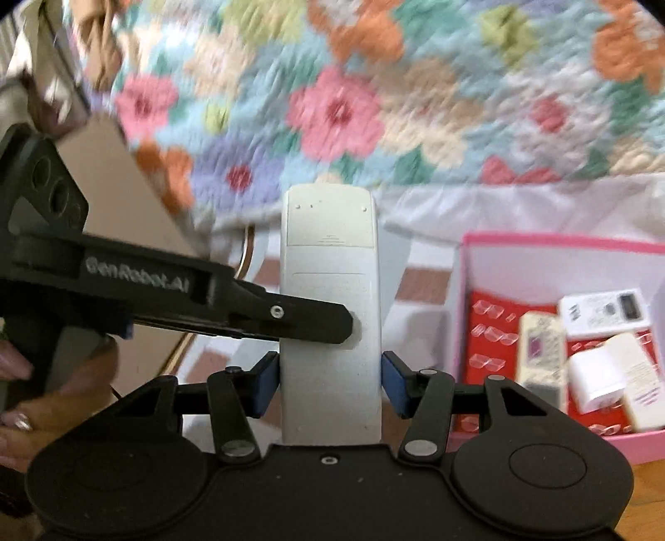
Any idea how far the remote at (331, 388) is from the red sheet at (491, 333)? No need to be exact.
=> Around 23 centimetres, point to point.
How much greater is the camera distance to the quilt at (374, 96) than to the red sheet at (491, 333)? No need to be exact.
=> The gap is 7 centimetres.
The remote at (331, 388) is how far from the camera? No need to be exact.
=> Estimated at 13 centimetres.
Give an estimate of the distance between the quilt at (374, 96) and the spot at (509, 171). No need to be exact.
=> approx 20 centimetres
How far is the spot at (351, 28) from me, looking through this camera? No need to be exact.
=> The depth is 27 centimetres.
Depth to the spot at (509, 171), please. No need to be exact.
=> Depth: 31 centimetres.
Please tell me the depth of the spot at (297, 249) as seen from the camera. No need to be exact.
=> Close to 14 centimetres.
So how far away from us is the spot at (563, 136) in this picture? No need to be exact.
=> Around 23 centimetres.
